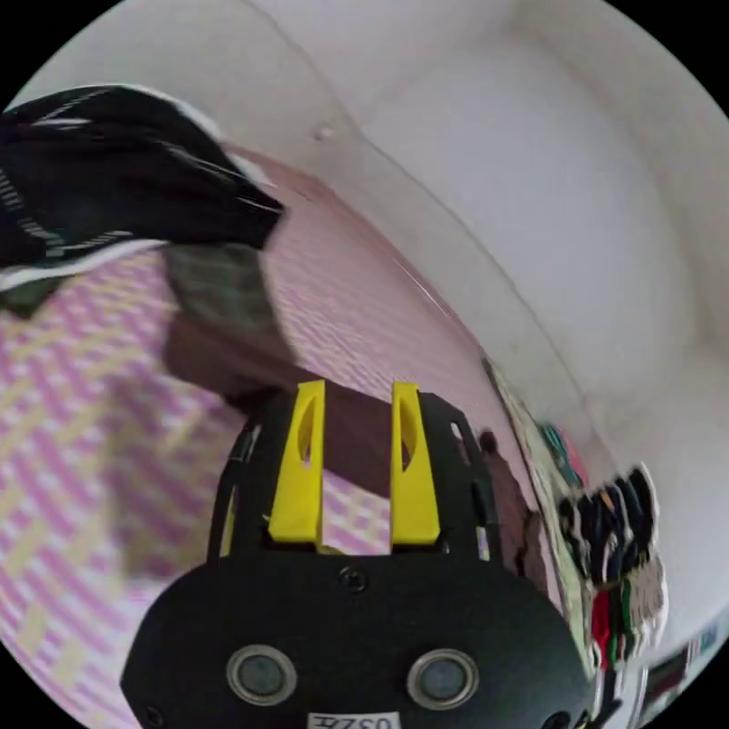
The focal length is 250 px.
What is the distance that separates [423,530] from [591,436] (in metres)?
2.73

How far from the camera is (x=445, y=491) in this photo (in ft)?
0.23

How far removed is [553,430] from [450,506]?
2210 mm

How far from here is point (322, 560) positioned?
0.153 feet

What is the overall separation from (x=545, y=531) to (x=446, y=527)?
3.535 ft

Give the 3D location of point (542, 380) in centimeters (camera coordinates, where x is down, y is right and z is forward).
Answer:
(10.4, 135.9, 166.4)

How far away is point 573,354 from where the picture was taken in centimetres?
152.9

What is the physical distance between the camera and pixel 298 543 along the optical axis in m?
0.06

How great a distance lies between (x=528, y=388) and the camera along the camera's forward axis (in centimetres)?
170.7

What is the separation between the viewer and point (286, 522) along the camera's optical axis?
61mm

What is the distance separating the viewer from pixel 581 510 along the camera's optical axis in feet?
2.32

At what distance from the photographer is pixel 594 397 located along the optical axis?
1.60 metres

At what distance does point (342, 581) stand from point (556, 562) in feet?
3.50

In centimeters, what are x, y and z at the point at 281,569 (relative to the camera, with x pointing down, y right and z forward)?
(4.5, -1.9, 4.4)

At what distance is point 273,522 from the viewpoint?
2.36 inches

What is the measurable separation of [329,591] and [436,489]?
4.4 cm

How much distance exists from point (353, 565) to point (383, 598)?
1.0 cm

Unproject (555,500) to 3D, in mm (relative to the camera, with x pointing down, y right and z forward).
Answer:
(598, 868, 852)
